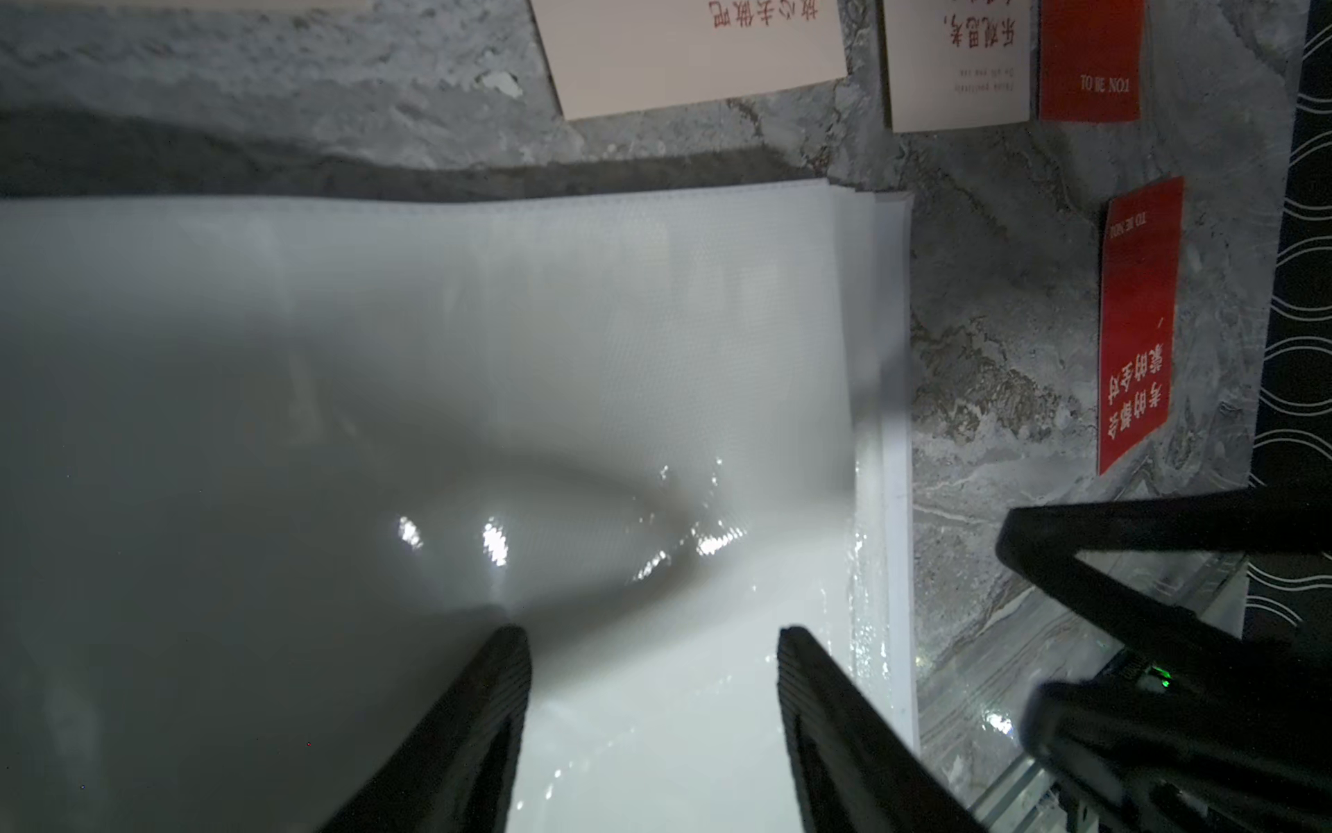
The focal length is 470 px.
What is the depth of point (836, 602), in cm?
15.3
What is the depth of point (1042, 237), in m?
0.210
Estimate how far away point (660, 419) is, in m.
0.108
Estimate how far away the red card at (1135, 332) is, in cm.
25.6
